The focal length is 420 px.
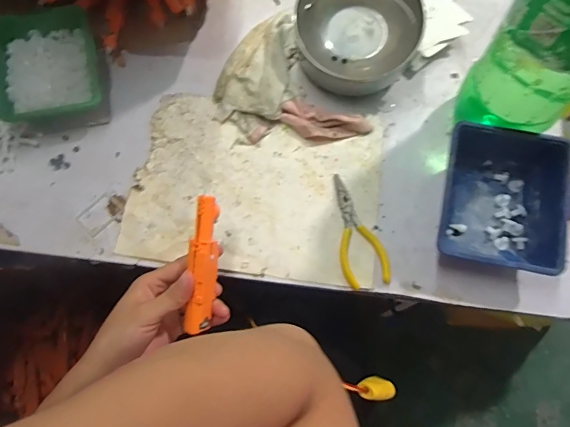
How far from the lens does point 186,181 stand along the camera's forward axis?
0.47 meters

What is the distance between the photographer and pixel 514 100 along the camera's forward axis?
388 millimetres

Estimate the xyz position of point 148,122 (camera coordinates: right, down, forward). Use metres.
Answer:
(-0.161, -0.108, 0.493)

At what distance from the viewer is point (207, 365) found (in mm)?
205

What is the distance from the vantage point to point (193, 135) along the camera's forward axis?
0.49m

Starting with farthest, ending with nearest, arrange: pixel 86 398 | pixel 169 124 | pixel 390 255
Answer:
pixel 169 124
pixel 390 255
pixel 86 398

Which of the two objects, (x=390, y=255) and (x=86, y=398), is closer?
(x=86, y=398)

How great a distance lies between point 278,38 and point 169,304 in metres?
0.34

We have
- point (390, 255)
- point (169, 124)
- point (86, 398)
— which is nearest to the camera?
point (86, 398)

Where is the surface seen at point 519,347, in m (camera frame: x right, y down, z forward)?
(0.577, 0.331, 1.028)

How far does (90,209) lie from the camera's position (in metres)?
0.46

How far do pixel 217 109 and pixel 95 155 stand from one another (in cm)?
15.1

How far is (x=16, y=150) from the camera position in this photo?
0.48 m

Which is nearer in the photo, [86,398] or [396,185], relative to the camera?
[86,398]

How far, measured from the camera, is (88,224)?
17.82 inches

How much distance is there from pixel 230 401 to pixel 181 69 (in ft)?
1.40

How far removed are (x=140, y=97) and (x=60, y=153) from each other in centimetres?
11.4

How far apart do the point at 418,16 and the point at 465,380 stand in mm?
882

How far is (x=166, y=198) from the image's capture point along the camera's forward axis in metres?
0.46

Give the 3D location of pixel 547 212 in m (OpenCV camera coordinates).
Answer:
(0.268, -0.001, 0.425)

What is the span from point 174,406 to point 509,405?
3.495 ft

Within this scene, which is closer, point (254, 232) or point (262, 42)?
point (254, 232)

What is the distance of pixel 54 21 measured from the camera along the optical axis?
1.582ft
